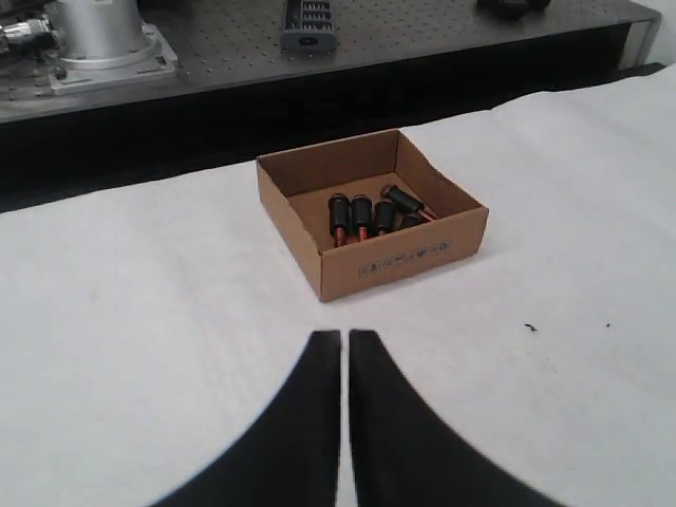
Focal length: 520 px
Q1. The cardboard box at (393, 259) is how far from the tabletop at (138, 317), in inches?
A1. about 7.6 inches

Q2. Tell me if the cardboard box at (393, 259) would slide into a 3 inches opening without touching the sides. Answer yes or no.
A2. no

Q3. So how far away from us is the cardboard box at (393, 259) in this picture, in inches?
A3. about 15.6 inches

